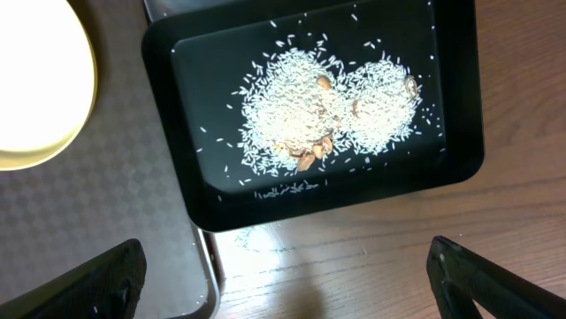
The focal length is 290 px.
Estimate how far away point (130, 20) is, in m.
0.260
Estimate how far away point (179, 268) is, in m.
0.310
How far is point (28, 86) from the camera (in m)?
0.267
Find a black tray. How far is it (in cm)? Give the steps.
Location: (204, 81)
Edge pixels: (160, 117), (479, 96)
Apparent size = √((479 − 160)² + (117 − 96)²) = 320 px
Real size ≈ 28.2 cm
Distance = focal length × real size ÷ apparent size = 290 × 28.2 ÷ 320 = 25.6 cm
